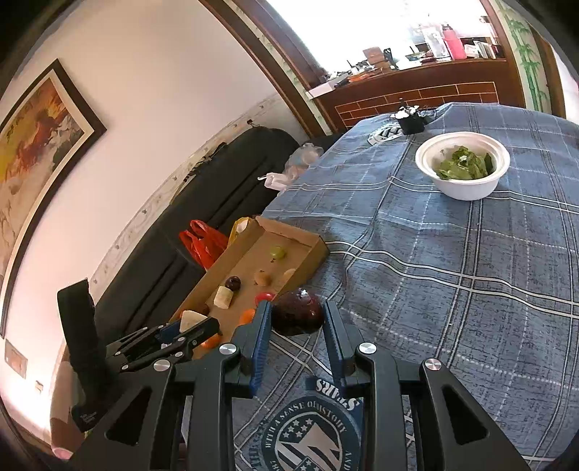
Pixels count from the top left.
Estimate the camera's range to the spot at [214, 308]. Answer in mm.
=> 398 mm
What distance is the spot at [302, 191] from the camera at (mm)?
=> 503 mm
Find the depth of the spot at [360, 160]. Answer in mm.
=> 460 mm
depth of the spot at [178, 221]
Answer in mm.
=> 1138 mm
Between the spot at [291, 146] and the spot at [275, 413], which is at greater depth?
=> The spot at [291, 146]
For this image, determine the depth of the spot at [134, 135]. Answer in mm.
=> 1024 mm
